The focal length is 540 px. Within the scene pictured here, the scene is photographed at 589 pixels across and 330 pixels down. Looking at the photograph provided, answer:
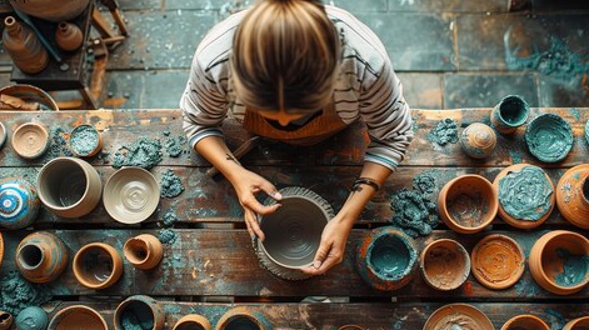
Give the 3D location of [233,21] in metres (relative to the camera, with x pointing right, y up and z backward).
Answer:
(-0.23, 0.53, -2.01)

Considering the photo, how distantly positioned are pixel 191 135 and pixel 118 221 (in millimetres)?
519

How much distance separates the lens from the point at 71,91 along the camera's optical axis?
11.8 ft

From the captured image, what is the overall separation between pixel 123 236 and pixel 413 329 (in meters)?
1.34

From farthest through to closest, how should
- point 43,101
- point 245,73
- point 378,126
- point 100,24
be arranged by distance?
point 100,24, point 43,101, point 378,126, point 245,73

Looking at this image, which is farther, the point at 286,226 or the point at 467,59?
the point at 467,59

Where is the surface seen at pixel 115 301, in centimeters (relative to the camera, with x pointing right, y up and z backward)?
(-79, -61, -236)

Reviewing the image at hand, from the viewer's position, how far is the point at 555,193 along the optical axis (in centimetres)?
243

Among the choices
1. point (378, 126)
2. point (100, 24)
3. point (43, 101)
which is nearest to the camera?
point (378, 126)

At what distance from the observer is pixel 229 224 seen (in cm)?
247

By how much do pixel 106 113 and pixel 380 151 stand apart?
1.31 metres

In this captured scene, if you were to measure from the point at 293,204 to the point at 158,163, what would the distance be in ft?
2.19

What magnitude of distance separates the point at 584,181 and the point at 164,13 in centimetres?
278

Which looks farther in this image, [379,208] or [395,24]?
[395,24]

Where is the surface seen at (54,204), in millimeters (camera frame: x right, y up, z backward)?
(-1074, -176, -2389)

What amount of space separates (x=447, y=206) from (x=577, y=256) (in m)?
0.62

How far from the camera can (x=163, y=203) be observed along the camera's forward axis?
2.46 m

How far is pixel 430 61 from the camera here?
365cm

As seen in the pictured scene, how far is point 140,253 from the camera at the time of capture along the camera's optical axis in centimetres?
240

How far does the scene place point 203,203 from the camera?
247 cm

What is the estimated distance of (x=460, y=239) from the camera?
242 cm

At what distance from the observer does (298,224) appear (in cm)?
243

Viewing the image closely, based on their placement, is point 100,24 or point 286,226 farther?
point 100,24
